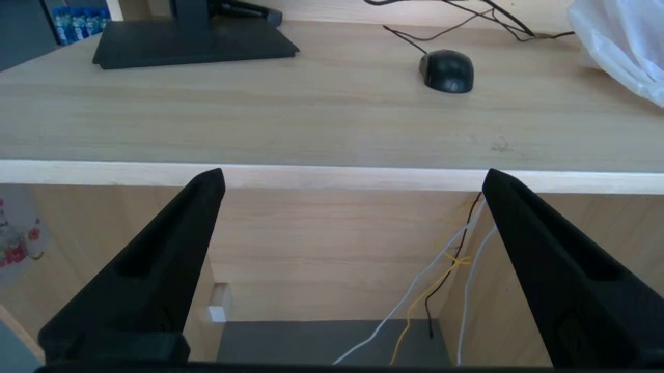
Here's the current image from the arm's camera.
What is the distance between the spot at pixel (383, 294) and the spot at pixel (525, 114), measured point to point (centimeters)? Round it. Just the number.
85
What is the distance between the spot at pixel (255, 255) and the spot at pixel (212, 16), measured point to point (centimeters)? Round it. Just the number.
63
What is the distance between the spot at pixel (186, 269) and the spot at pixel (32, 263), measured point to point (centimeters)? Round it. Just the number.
32
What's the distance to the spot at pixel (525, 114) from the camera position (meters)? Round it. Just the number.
0.30
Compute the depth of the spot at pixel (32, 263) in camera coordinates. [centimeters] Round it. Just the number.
31
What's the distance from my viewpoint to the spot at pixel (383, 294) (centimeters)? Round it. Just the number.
106
